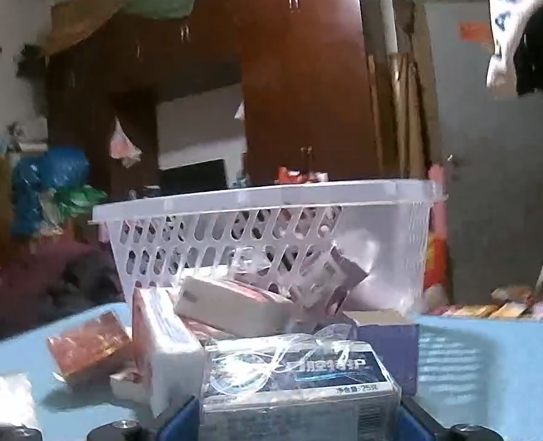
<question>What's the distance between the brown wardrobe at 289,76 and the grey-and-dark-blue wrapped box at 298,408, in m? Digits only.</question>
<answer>2.61</answer>
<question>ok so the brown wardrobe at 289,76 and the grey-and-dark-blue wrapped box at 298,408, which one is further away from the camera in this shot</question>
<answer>brown wardrobe</answer>
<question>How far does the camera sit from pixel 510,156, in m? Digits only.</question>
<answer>2.37</answer>
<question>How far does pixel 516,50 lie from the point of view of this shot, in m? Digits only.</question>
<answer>1.00</answer>
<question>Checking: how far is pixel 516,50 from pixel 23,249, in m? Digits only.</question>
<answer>3.30</answer>
